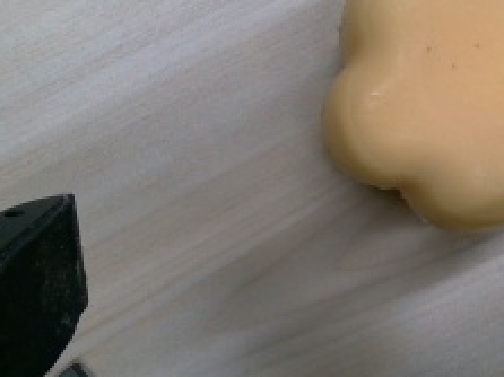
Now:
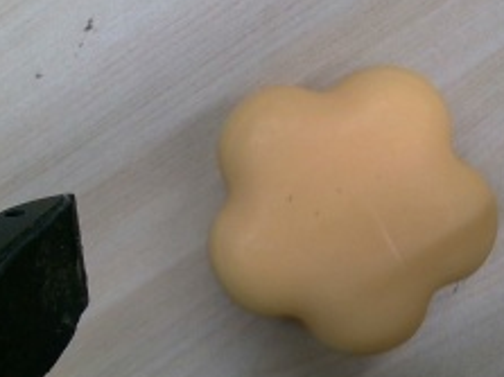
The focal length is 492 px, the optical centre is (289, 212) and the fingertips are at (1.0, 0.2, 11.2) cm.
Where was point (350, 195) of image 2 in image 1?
[489, 52]
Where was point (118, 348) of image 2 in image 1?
[199, 232]
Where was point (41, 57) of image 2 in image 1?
out of view
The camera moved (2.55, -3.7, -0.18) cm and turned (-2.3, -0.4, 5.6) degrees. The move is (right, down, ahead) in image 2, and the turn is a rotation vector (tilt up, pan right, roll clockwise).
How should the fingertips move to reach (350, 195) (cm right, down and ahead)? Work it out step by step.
In image 1: (489, 52)
Lens distortion: small
With the camera's turn undone = (489, 52) rotated by (2.3, 0.4, -5.6) degrees = (478, 10)
Disparity in y = 10 - 195 = -185 px
Pixels from centre = 10 - 212 = -202 px
Depth = (focal length * move down - pixels from centre * move ahead) / disparity = (492 * (-3.7) - (-202) * (-0.18)) / (-185) = (-1820.4 - 36.36) / (-185) = -1856.76 / (-185) = 10.0 cm
Right of the camera = (x - centre x) * depth / focal length = (350 - 289) * 10.0 / 492 = 1.2 cm
Down from the camera = (y - centre y) * depth / focal length = (195 - 212) * 10.0 / 492 = -0.3 cm
From the fingertips = (right, down, depth) - fingertips = (1.2, -0.3, 10.0) - (1.0, 0.2, 11.2) = (0.2, -0.5, -1.2) cm
Would closing now pinch that exact spot? yes
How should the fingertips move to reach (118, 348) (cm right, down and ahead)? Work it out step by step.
In image 1: (199, 232)
Lens distortion: small
With the camera's turn undone = (199, 232) rotated by (2.3, 0.4, -5.6) degrees = (204, 221)
Disparity in y = 221 - 348 = -127 px
Pixels from centre = 221 - 212 = 9 px
Depth = (focal length * move down - pixels from centre * move ahead) / disparity = (492 * (-3.7) - 9 * (-0.18)) / (-127) = (-1820.4 - (-1.62)) / (-127) = -1818.78 / (-127) = 14.3 cm
Right of the camera = (x - centre x) * depth / focal length = (118 - 289) * 14.3 / 492 = -5.0 cm
Down from the camera = (y - centre y) * depth / focal length = (348 - 212) * 14.3 / 492 = 4.0 cm
From the fingertips = (right, down, depth) - fingertips = (-5.0, 4.0, 14.3) - (1.0, 0.2, 11.2) = (-6.0, 3.8, 3.1) cm
Would closing now pinch that exact spot? no
